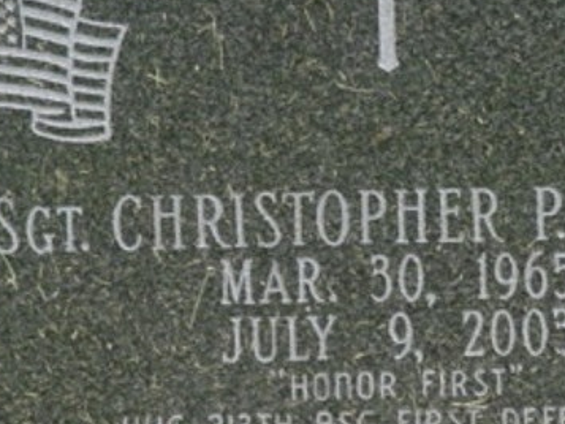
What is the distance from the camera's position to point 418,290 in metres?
4.99

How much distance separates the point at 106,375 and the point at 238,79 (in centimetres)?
45

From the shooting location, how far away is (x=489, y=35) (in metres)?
4.89

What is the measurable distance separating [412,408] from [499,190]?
1.09 ft

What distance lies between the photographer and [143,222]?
4.96 m

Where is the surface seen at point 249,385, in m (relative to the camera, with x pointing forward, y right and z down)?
(5.03, -0.05, 0.24)

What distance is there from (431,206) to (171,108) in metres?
0.38

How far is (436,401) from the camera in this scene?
5031mm

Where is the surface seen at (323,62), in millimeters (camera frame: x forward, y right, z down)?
(4898, 55, -200)

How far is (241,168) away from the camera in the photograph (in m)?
4.94

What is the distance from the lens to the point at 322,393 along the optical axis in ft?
16.5

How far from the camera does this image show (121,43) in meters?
4.89

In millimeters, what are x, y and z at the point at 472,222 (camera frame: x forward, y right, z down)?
(4961, 258, 14)

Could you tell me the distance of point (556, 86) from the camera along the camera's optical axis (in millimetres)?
4908

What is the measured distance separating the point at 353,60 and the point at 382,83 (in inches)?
1.9

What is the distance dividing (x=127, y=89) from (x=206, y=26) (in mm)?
136

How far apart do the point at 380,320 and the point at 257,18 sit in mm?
458

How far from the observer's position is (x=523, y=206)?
4953 mm
